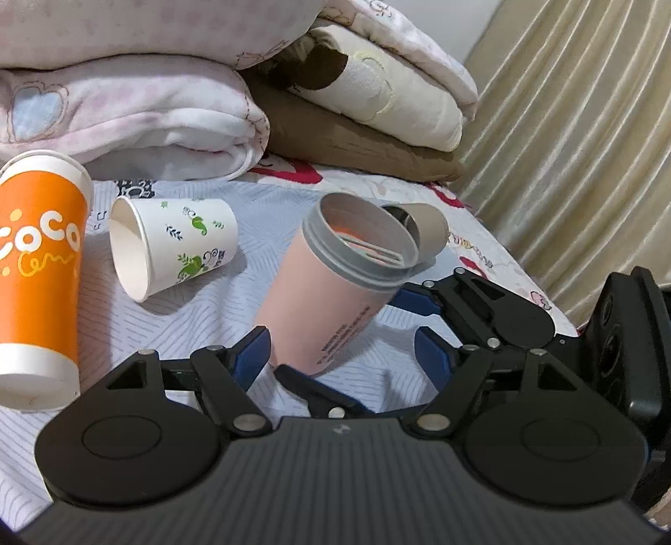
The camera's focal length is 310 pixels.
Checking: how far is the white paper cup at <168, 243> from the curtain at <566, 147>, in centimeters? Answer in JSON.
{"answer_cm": 119.1}
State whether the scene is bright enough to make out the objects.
Yes, the scene is bright enough to make out the objects clearly.
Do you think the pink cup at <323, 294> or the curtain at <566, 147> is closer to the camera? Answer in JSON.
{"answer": "pink cup"}
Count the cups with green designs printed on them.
There is one cup with green designs printed on it.
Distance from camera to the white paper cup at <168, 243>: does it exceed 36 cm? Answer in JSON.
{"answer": false}
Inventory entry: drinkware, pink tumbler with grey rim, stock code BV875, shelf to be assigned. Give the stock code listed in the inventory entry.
The stock code listed is BV875.
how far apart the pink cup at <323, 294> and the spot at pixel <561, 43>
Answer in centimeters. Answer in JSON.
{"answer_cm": 137.3}
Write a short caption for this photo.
Gripper reaching for a tumbler among cups
